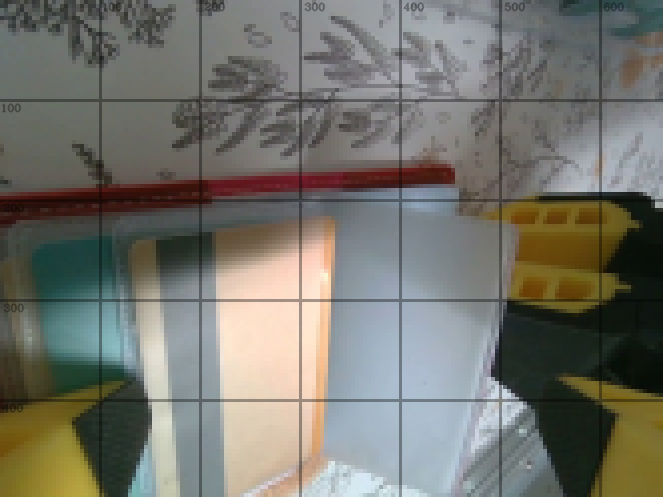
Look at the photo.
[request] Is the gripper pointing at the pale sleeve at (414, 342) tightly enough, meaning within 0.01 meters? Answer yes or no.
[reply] no
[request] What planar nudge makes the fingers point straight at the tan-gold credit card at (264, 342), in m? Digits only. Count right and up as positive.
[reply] [-0.021, +0.001]
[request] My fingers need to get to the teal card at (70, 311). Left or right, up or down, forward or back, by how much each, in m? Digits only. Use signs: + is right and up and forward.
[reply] [-0.056, +0.025, -0.001]
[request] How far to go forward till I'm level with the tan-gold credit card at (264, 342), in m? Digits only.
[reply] 0.019
